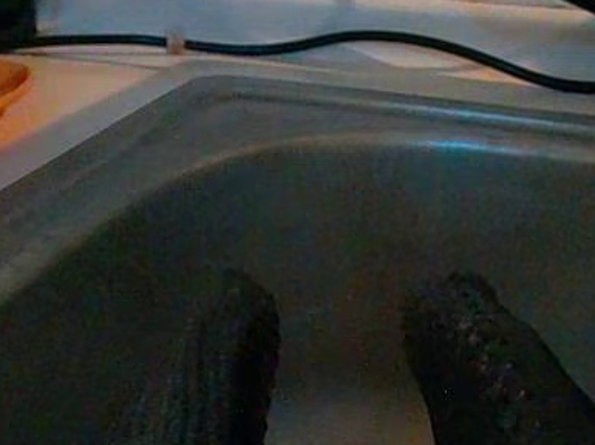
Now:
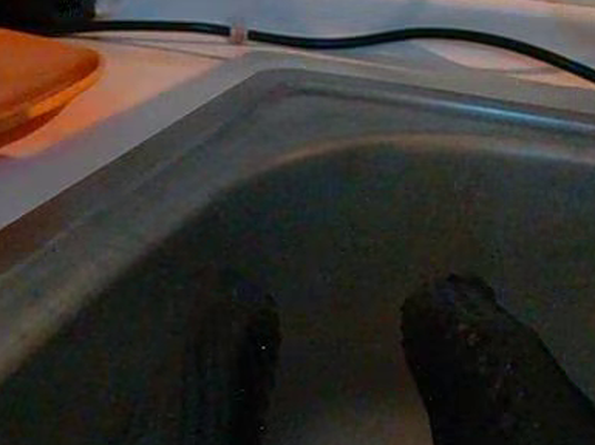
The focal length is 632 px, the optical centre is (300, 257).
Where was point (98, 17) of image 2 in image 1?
[39, 33]
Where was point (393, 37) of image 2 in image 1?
[326, 42]
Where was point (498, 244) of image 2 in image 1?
[429, 235]
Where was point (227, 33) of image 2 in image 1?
[165, 43]
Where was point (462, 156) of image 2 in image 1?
[389, 154]
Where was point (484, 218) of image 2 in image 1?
[414, 211]
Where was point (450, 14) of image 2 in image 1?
[378, 17]
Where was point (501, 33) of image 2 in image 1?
[427, 33]
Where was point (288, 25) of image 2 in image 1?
[224, 34]
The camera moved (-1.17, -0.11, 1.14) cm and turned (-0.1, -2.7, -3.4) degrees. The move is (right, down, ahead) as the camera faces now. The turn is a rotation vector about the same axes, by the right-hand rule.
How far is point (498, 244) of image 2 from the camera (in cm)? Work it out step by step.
Match in image 1: (429, 235)
Lens distortion: small
With the camera's turn undone = (429, 235) rotated by (0.1, 2.7, 3.4) degrees = (461, 242)
Parallax in x = 461 - 498 = -37 px
Pixels from centre = 461 - 300 = 161 px
Depth = (focal length · move right - pixels from centre · move ahead) / parallax = (632 · (-1.17) - 161 · 1.14) / (-37) = (-739.44 - 183.54) / (-37) = -922.98 / (-37) = 24.9 cm
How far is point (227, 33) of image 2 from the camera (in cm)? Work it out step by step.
Match in image 1: (165, 43)
Lens distortion: small
With the camera's turn undone = (165, 43) rotated by (0.1, 2.7, 3.4) degrees = (209, 37)
Parallax in x = 209 - 227 = -18 px
Pixels from centre = 209 - 300 = -91 px
Depth = (focal length · move right - pixels from centre · move ahead) / parallax = (632 · (-1.17) - (-91) · 1.14) / (-18) = (-739.44 - (-103.74)) / (-18) = -635.7 / (-18) = 35.3 cm
